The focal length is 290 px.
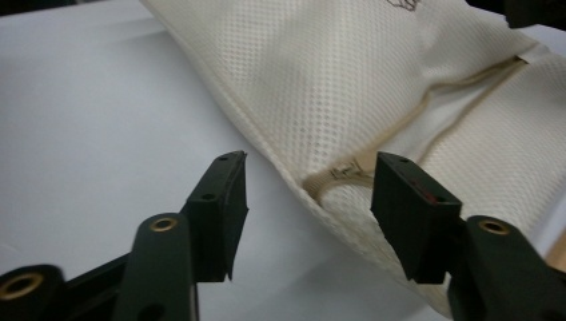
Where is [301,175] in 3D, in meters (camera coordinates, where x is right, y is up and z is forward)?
(0.008, -0.007, 0.138)

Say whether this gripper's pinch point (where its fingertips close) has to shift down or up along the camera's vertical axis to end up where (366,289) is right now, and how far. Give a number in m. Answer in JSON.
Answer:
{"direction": "down", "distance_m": 0.052}

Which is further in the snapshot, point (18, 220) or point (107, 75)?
point (107, 75)

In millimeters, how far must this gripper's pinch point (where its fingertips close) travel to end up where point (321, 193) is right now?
17

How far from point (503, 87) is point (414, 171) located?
20.7cm

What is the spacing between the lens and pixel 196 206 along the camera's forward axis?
0.07 m

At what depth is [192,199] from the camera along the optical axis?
72 millimetres

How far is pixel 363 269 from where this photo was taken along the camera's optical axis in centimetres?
14.0

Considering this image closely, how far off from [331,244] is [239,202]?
0.242ft

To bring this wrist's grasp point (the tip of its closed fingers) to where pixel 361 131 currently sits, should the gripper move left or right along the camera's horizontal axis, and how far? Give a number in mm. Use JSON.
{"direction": "right", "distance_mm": 32}

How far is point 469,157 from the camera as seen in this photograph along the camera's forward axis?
0.599 ft

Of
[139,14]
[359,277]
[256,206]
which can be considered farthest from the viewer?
[139,14]

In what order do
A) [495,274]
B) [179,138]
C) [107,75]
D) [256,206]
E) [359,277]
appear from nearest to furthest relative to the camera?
1. [495,274]
2. [359,277]
3. [256,206]
4. [179,138]
5. [107,75]

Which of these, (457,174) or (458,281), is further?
(457,174)

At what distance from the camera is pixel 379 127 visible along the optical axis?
0.17 m

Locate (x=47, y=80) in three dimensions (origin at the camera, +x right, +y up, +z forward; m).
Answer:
(-0.200, 0.068, 0.244)

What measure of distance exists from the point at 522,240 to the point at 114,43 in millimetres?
351

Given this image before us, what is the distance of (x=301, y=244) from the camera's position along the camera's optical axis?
5.82 inches

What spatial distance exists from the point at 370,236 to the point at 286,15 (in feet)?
0.48

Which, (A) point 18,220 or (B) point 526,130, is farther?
(B) point 526,130

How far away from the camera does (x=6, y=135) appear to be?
19.5 cm

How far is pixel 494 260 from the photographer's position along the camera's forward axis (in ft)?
0.18

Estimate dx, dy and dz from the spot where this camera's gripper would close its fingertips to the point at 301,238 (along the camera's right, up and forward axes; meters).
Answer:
(0.000, -0.033, 0.036)

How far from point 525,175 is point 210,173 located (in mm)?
187

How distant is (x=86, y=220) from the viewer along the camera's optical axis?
153 millimetres

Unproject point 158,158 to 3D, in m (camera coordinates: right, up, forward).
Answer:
(-0.080, 0.002, 0.185)

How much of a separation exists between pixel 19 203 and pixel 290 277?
0.15m
